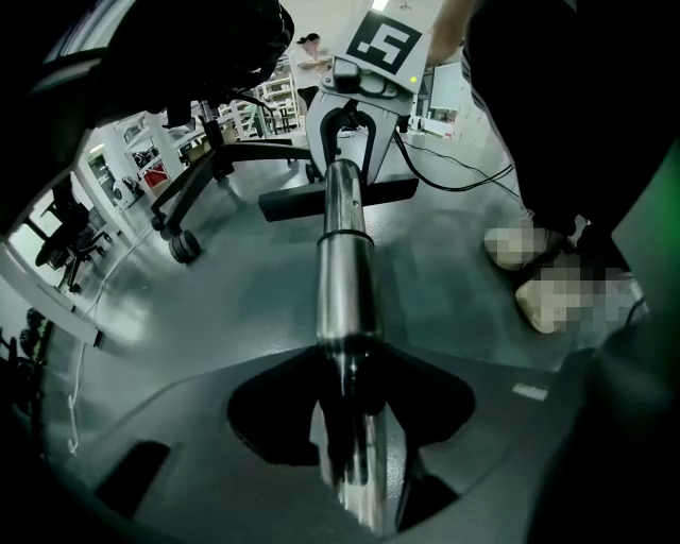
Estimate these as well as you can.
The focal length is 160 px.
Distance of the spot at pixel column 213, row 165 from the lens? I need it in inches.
Roughly 13.3 inches.
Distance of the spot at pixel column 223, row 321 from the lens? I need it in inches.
Roughly 7.6 inches.
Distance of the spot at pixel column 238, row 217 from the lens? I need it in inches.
Roughly 14.0 inches.
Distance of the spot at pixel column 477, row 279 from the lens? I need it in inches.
Roughly 8.5 inches.
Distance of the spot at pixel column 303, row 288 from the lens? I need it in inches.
Roughly 8.7 inches.
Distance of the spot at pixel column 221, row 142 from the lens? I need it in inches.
Roughly 13.3 inches.
